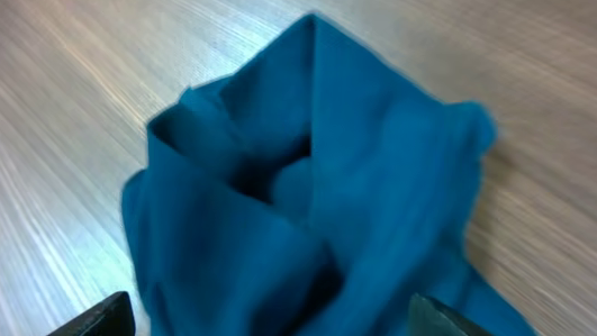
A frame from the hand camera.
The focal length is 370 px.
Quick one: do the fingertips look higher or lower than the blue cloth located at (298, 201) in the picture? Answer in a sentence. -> In the picture, the fingertips appear lower than the blue cloth located at (298, 201).
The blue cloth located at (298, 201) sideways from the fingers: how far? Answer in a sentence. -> The lateral offset of the blue cloth from the gripper fingertips is 11 millimeters right.
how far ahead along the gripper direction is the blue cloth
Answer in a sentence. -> Moving straight along its axis, the tool tip reaches the level of the blue cloth after 113 millimeters.
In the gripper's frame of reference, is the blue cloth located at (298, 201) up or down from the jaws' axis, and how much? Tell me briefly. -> You'd move 28 millimeters down.
